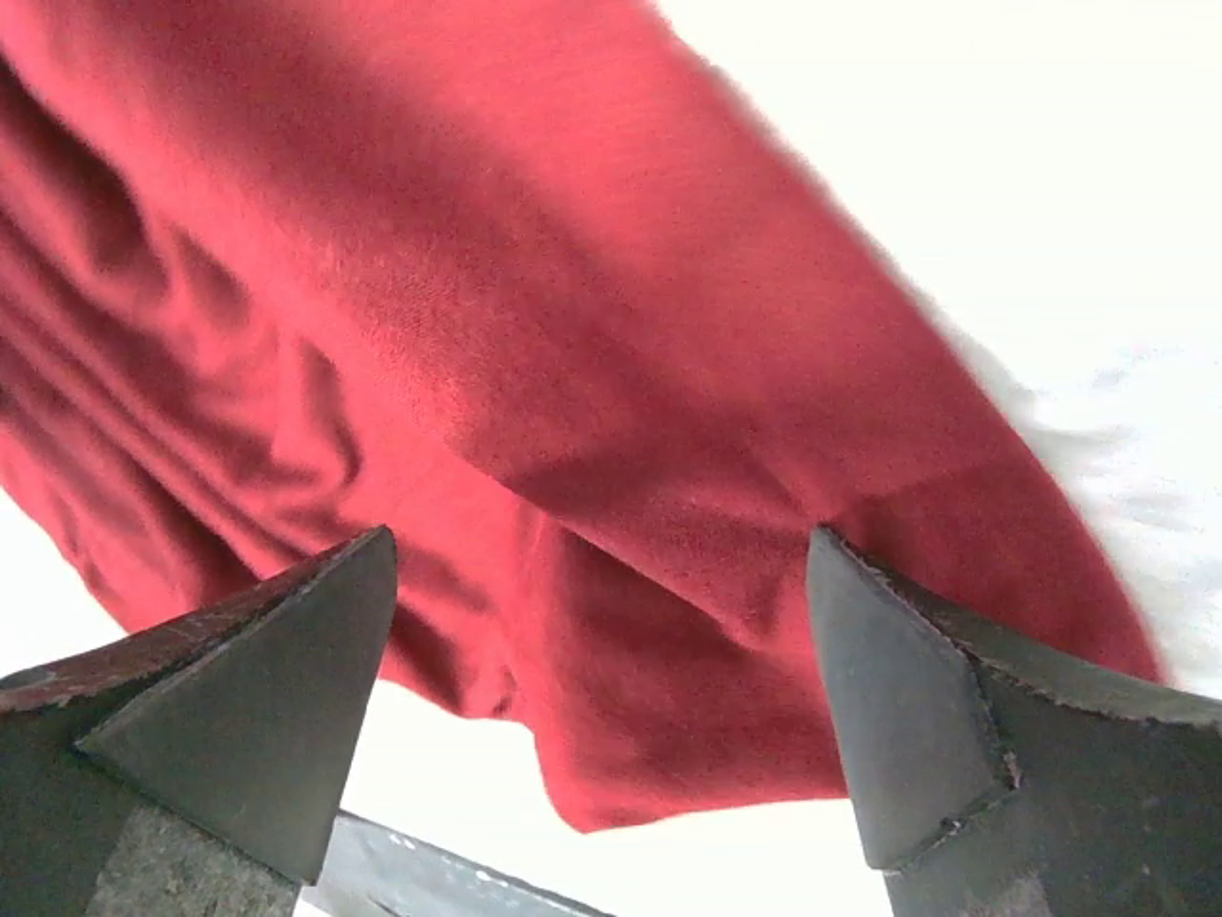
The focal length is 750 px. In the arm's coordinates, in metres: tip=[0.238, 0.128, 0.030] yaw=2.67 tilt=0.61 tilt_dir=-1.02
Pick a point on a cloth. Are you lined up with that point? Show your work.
Cloth: at (468, 276)
Going straight down, the gripper lands at: (615, 532)
Error right in the picture ≈ -0.034 m
Error up in the picture ≈ 0.048 m
Picture right, in the arm's axes = (cos(yaw), sin(yaw)) = (cos(2.67), sin(2.67)) = (-0.891, 0.454)
Picture up, in the arm's axes = (-sin(yaw), cos(yaw)) = (-0.454, -0.891)
Move = error right * picture right + error up * picture up = -0.034 * (-0.891, 0.454) + 0.048 * (-0.454, -0.891) = (0.009, -0.058) m
Goal = tip + move = (0.238, 0.128) + (0.009, -0.058) = (0.247, 0.070) m
Length of the move = sqrt(0.009^2 + (-0.058)^2) = 0.059 m
Lined up (within 0.02 m)? 0.059 >= 0.02, so no
